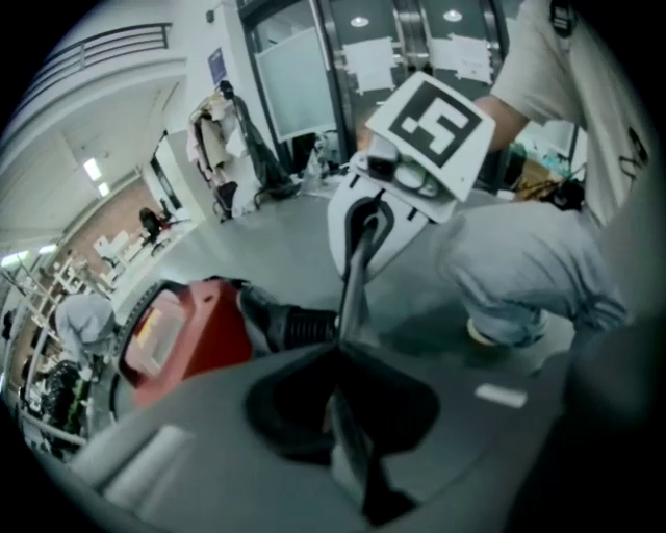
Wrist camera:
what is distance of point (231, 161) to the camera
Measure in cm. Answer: That's 140.9 centimetres.
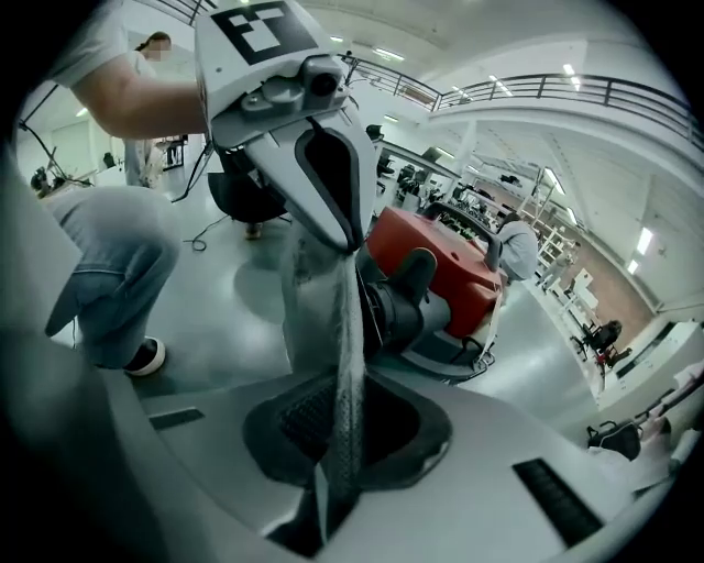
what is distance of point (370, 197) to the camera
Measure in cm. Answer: That's 12.2 centimetres.
